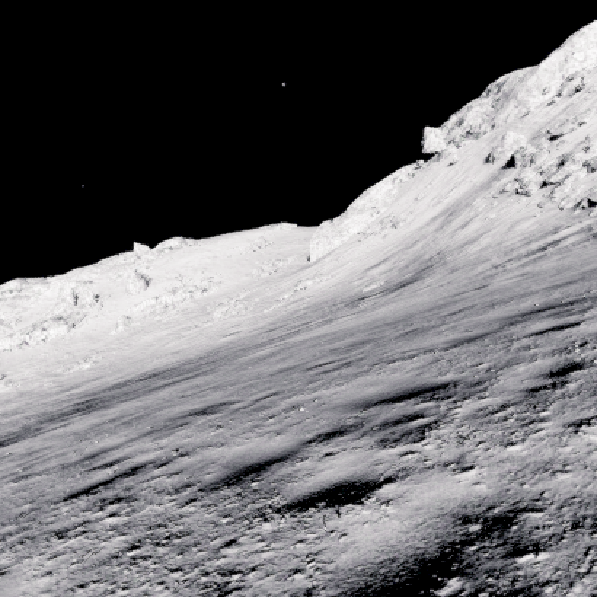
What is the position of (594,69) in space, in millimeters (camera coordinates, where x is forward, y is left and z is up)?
(39057, -23917, 18581)

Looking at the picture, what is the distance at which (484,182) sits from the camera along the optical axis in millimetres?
35990

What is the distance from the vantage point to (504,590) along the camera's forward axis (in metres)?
1.74

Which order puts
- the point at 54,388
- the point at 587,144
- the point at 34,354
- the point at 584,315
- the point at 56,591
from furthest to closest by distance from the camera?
1. the point at 34,354
2. the point at 54,388
3. the point at 587,144
4. the point at 584,315
5. the point at 56,591

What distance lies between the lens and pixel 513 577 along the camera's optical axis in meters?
1.79

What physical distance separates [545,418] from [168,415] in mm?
6683

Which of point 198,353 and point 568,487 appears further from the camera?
point 198,353

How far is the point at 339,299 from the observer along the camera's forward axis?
3018cm

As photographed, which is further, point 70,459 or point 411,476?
point 70,459

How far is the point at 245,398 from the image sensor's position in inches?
295

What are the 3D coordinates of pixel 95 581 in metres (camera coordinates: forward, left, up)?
(2.74, 1.23, -1.70)

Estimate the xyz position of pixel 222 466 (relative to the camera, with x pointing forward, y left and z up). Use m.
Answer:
(4.21, 0.71, -1.53)

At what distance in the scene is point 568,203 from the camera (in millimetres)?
22529

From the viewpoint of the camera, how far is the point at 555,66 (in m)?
41.5

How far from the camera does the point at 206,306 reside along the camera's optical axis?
1853 inches

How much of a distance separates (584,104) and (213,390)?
117 feet

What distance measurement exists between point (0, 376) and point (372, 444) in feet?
161

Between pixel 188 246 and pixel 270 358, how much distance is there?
188 feet

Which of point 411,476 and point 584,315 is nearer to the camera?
point 411,476

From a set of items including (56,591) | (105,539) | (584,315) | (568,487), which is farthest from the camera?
(584,315)

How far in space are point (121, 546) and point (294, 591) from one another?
1628 millimetres

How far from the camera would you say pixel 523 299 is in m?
9.33

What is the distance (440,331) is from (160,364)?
2509cm
